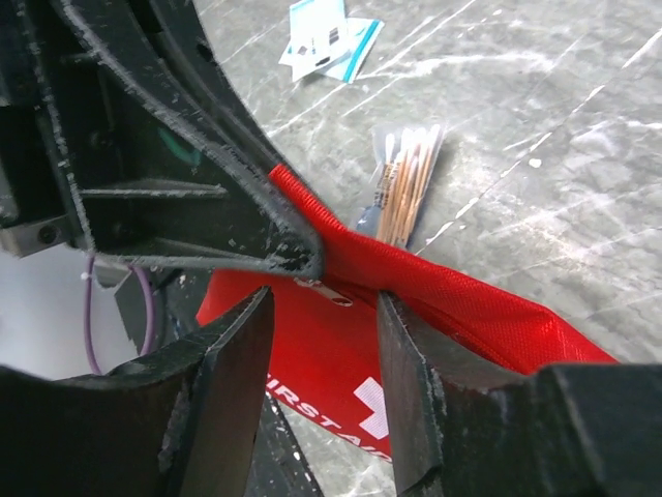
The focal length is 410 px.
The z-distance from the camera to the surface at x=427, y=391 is 7 centimeters.
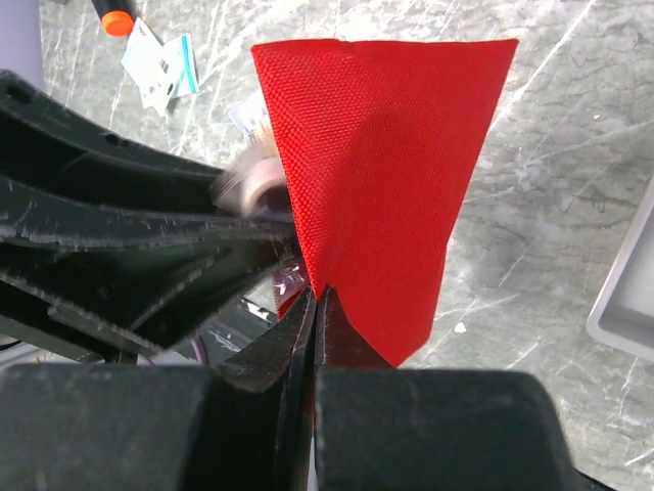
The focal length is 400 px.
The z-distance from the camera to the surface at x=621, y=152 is 25 centimeters.
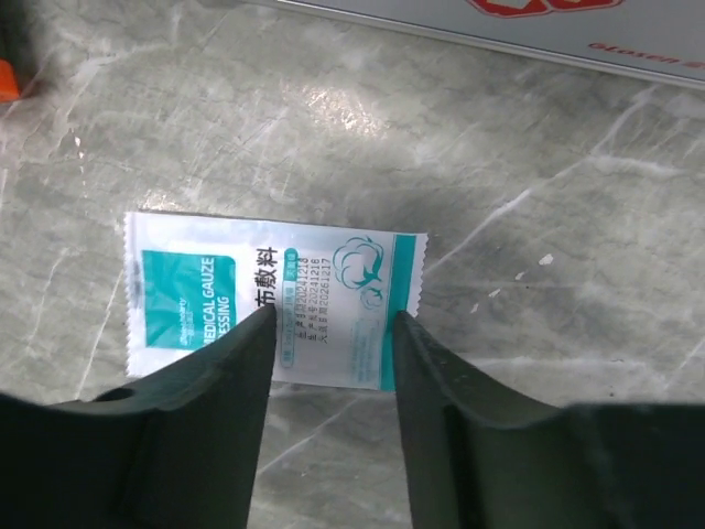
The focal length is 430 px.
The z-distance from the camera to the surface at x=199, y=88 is 14 centimeters.
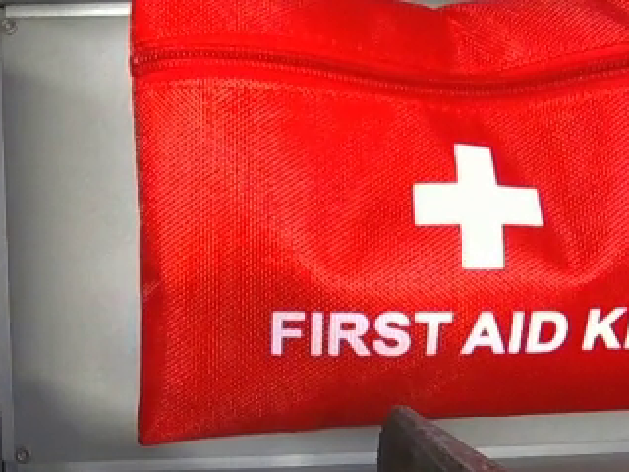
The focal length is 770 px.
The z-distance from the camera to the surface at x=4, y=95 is 23 centimeters.
